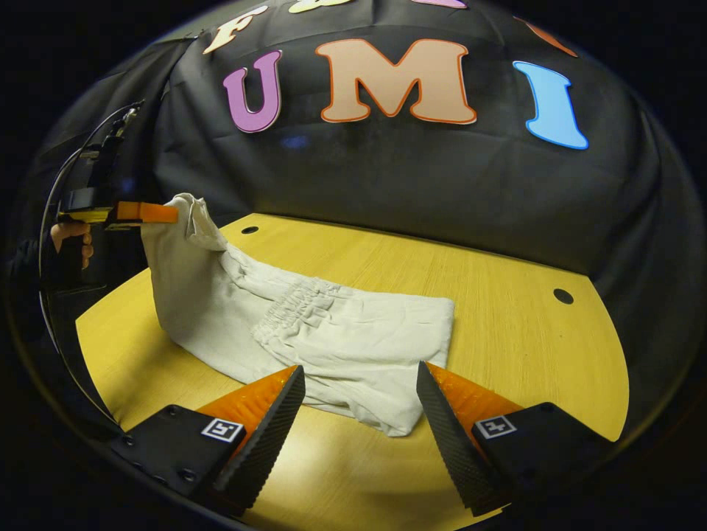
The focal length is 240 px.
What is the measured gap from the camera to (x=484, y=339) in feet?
0.991

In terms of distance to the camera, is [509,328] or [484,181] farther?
[484,181]

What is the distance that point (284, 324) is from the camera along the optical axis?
0.980ft

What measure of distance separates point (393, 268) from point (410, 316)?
0.195 meters

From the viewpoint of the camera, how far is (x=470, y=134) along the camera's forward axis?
38.2 centimetres

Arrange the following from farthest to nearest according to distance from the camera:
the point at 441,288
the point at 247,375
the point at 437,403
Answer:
the point at 441,288 > the point at 247,375 > the point at 437,403

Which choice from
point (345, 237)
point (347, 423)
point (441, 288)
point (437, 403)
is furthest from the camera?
point (345, 237)

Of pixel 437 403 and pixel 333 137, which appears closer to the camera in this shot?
pixel 437 403

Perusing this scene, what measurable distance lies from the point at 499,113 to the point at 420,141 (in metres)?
0.203

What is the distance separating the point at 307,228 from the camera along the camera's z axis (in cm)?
69.6

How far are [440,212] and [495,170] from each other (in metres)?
0.182

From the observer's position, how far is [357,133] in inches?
18.76

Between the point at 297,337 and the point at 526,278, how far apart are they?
493mm

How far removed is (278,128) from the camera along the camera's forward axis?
52.1 centimetres

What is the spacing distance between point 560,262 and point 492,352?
415 millimetres

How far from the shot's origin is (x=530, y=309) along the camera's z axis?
34.5 cm

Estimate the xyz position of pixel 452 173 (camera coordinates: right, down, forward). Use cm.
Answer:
(22.0, -23.5, 46.0)

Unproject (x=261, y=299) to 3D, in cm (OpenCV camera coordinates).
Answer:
(-16.2, 6.6, 38.9)

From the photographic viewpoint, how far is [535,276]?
437 mm

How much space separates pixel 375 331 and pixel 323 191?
1.565ft

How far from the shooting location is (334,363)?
9.76 inches

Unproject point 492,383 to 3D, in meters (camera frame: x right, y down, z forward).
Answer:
(0.179, 0.172, 0.232)

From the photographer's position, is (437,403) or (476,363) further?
(476,363)
